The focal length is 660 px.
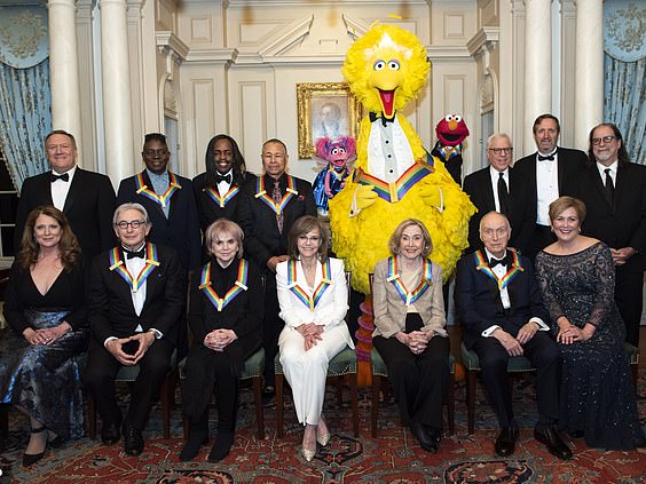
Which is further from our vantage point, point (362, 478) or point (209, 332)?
point (209, 332)

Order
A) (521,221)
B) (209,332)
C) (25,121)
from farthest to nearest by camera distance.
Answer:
(25,121), (521,221), (209,332)

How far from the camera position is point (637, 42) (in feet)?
17.3

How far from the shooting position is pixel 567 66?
4.93 metres

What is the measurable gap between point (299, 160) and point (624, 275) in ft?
10.6

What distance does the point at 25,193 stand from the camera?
3.95 meters

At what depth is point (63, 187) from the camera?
394 centimetres

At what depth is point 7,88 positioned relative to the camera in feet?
17.8

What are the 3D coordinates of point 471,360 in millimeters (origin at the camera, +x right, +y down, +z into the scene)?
(755, 606, 3348)

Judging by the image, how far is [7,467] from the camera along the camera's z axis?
3123mm

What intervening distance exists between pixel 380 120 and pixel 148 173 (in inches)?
58.1

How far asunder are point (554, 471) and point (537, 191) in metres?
1.82

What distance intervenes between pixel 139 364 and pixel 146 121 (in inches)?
96.7

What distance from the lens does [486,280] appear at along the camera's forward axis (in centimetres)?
344

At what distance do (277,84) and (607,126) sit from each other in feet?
10.5

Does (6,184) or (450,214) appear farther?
(6,184)

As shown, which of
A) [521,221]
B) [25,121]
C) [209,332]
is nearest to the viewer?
[209,332]

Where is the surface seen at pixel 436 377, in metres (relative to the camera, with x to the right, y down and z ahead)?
(0.55, 0.66, 3.20)

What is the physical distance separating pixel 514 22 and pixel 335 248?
2.45 m

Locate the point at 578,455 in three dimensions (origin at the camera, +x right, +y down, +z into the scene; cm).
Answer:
(120, 101, 309)

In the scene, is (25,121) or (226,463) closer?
(226,463)

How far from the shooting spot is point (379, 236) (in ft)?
12.1

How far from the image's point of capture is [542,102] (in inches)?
191
